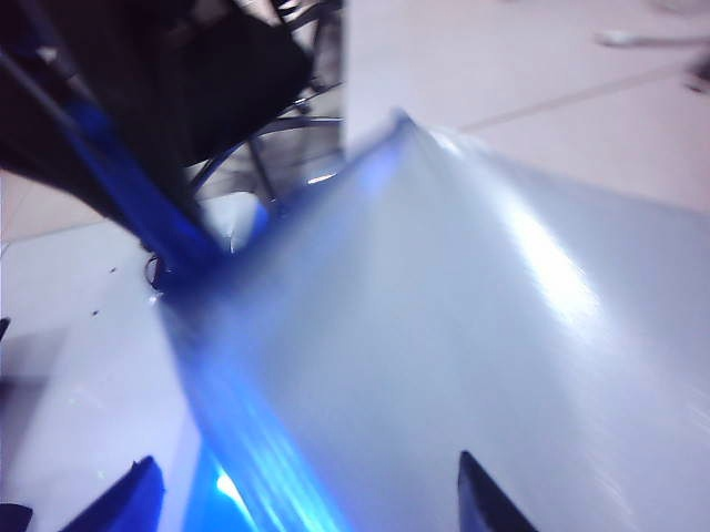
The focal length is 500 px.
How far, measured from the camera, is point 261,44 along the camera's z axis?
1.480 m

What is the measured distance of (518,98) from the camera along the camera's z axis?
1.493 feet

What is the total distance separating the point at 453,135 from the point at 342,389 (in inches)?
10.04

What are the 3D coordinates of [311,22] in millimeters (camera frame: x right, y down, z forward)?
(-212, -1023, 2143)

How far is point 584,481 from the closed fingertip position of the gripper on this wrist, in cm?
22.0

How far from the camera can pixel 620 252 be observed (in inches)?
13.04

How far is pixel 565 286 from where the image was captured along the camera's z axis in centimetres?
33.0

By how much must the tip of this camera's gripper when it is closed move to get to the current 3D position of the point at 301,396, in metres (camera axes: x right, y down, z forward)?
(-0.030, 0.048, 0.228)

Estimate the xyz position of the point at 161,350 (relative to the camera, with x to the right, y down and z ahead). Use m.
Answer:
(-0.166, 0.072, 0.422)

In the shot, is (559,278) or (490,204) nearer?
(559,278)

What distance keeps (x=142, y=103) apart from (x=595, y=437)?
275mm

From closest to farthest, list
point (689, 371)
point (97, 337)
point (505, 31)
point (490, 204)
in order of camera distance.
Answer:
point (689, 371)
point (490, 204)
point (97, 337)
point (505, 31)

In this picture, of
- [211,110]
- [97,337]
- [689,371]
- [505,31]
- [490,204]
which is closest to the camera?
[689,371]

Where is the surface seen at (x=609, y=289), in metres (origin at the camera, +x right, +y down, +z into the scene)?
(0.156, 0.016, 0.319)

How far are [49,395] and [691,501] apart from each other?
0.467m

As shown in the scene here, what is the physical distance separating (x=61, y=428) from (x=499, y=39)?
0.537 meters

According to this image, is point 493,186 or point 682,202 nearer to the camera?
point 682,202

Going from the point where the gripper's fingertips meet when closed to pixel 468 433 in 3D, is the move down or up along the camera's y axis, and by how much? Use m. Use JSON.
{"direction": "down", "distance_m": 0.061}

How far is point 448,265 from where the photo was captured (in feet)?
1.212

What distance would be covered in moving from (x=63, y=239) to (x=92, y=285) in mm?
109

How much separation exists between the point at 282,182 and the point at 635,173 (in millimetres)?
1580

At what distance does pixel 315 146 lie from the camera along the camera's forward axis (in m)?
1.904

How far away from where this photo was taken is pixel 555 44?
481 millimetres

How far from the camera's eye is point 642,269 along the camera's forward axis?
31.9 cm

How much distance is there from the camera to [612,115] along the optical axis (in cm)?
40.4

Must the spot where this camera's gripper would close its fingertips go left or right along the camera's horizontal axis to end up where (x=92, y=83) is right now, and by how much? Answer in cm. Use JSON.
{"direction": "left", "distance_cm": 3.5}

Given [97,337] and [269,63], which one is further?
[269,63]
